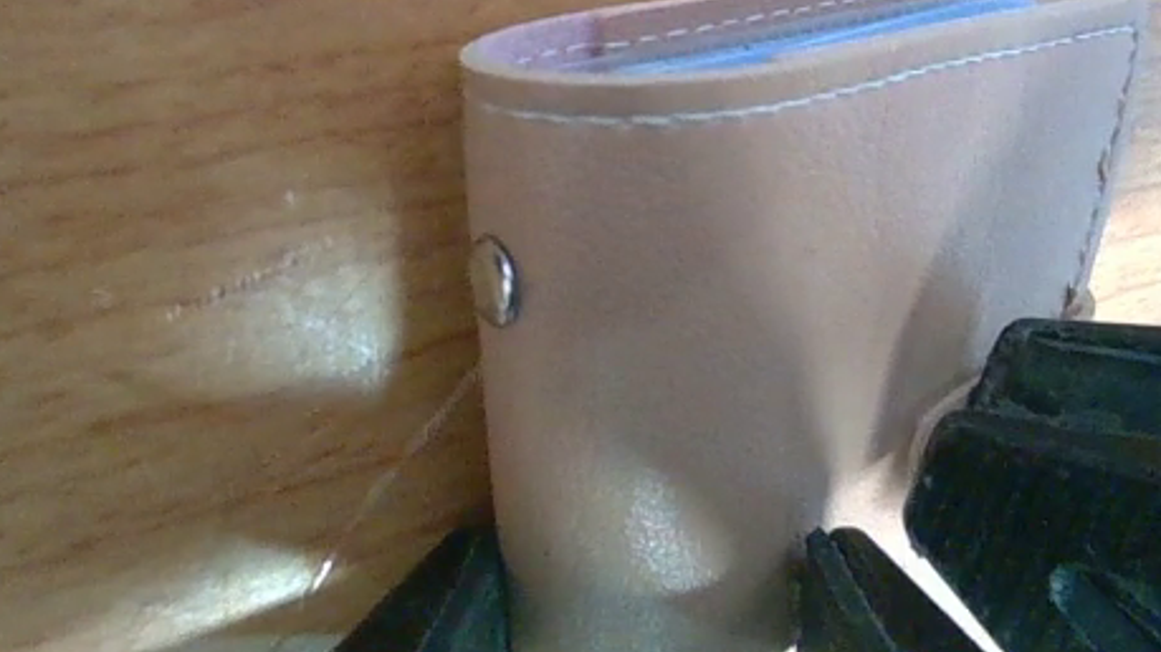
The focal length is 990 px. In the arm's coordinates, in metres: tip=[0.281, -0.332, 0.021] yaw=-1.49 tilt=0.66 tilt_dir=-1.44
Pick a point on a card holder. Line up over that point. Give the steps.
Card holder: at (772, 205)
Going straight down, the gripper lands at: (650, 589)
Error right in the picture ≈ 0.003 m
Error up in the picture ≈ 0.042 m
Picture right, in the arm's axes = (cos(yaw), sin(yaw)) = (cos(-1.49), sin(-1.49)) = (0.081, -0.997)
Picture up, in the arm's axes = (-sin(yaw), cos(yaw)) = (0.997, 0.081)
Move = error right × picture right + error up × picture up = 0.003 × (0.081, -0.997) + 0.042 × (0.997, 0.081) = (0.042, 0.000) m
Target = tip + move = (0.281, -0.332) + (0.042, 0.000) = (0.323, -0.332) m
Length of the move = √(0.042² + 0.000²) = 0.042 m
Lined up to begin with (within 0.02 m)? 0.042 ≥ 0.02, so no
